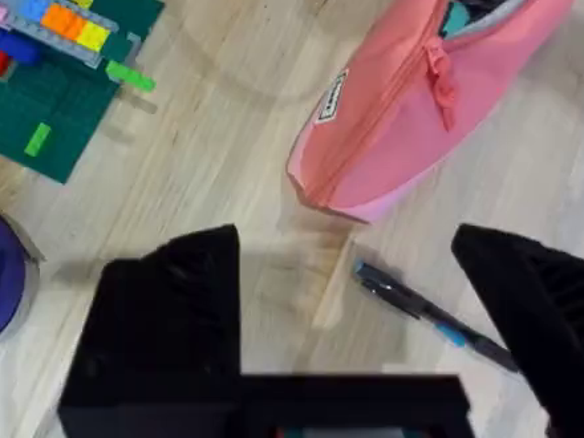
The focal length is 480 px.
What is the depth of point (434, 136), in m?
0.312
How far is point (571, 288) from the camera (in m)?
0.126
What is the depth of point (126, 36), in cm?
31.6
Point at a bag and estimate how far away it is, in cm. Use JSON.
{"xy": [416, 93], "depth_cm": 28.6}
